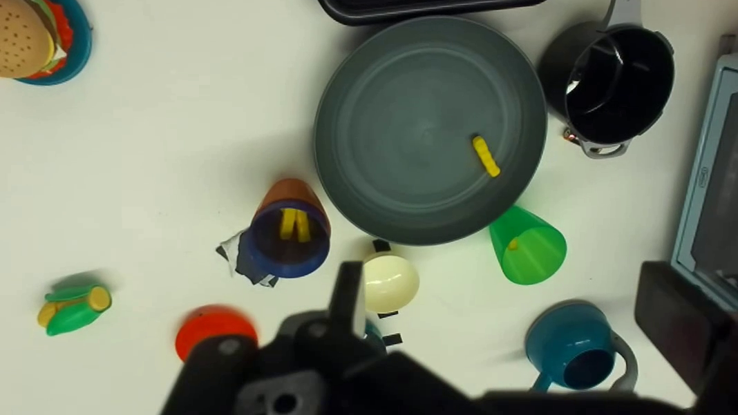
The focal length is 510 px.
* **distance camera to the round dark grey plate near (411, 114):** 0.541 m
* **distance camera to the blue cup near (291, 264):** 0.496 m
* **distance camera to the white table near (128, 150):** 0.526 m
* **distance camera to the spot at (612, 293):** 0.696 m
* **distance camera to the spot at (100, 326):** 0.615 m
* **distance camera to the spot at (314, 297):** 0.635 m
